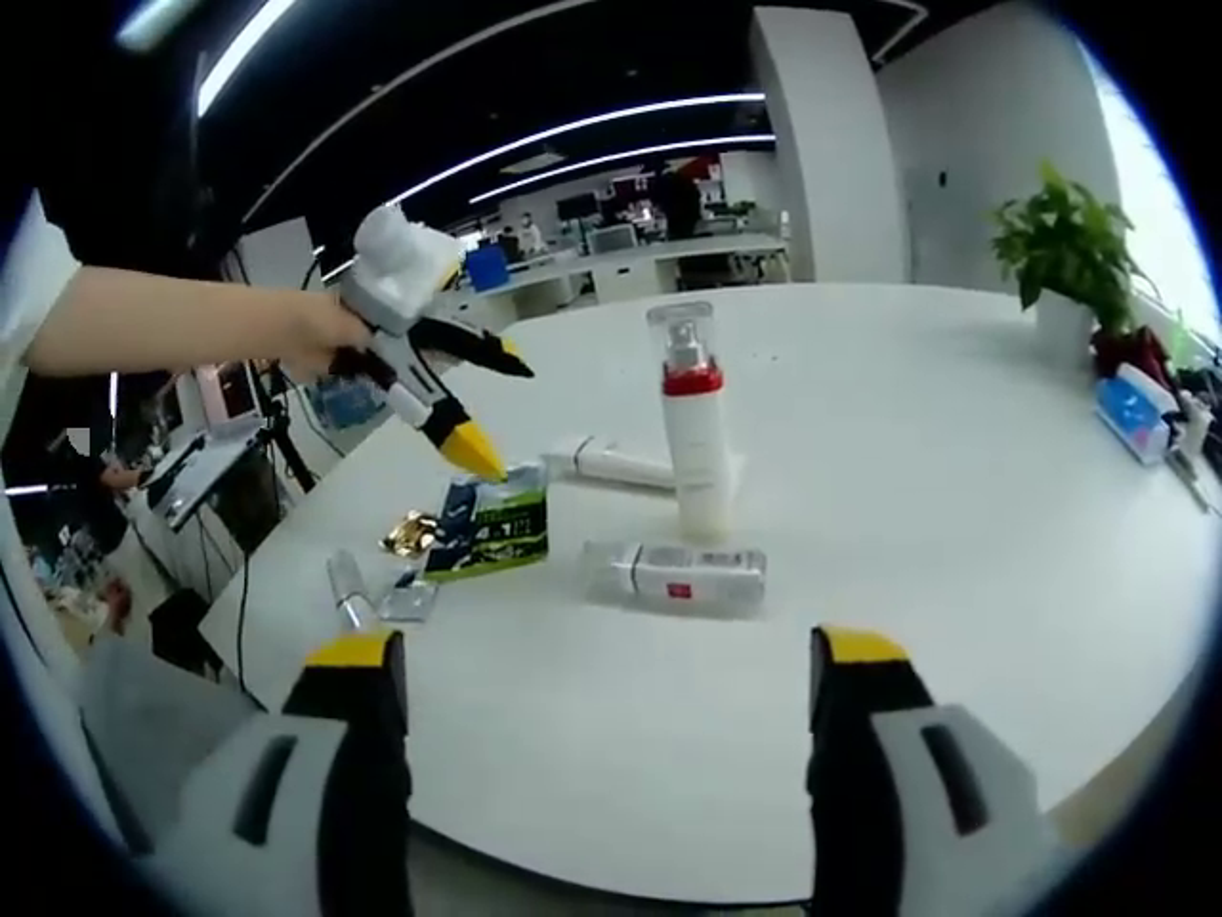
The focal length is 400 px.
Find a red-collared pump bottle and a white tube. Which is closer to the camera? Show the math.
Red-collared pump bottle: pixel (694, 383), depth ≈ 22.4 cm
White tube: pixel (583, 457), depth ≈ 37.9 cm
Compare the depths: 22.4 < 37.9
Closer to the camera: red-collared pump bottle
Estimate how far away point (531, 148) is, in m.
4.268
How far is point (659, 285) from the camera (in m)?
2.265
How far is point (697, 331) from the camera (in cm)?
21.6
